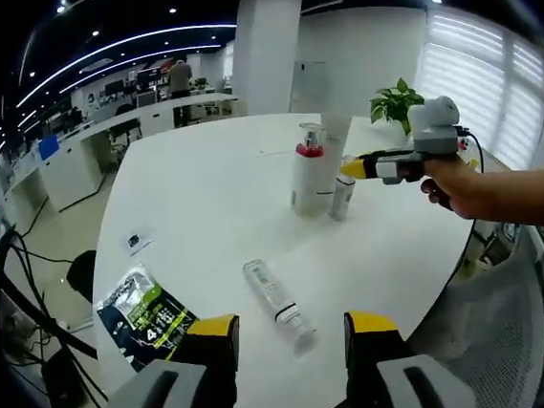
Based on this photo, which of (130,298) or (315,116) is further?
(315,116)

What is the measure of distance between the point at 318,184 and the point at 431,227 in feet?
0.96

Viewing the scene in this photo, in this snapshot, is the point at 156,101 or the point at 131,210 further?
the point at 156,101

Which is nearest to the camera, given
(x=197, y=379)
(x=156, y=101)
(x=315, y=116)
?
(x=197, y=379)

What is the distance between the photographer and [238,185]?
0.46 m

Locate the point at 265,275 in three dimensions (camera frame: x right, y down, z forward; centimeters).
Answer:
(-0.9, 9.0, 24.5)

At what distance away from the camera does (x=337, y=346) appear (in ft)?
0.59

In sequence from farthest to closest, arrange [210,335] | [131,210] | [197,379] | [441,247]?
[131,210]
[441,247]
[210,335]
[197,379]

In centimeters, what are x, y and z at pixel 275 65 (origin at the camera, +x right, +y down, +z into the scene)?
(0.8, -197.6, 238.1)

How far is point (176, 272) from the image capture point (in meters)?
0.26

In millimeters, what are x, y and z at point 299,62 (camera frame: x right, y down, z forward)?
(440, -2639, 3051)

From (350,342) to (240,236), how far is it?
26.8 cm

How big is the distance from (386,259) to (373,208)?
0.14 meters

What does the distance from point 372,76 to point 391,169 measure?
9.224 ft

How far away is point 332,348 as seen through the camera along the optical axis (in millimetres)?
178

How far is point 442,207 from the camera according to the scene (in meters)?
0.43

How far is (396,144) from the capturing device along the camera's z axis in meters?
0.89

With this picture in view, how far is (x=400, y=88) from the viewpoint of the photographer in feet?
2.79

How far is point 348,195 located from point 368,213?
0.08 metres

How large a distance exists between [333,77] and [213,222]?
10.638 feet

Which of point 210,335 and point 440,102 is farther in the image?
point 440,102

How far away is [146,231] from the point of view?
32.6cm

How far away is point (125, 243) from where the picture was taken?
0.30 meters
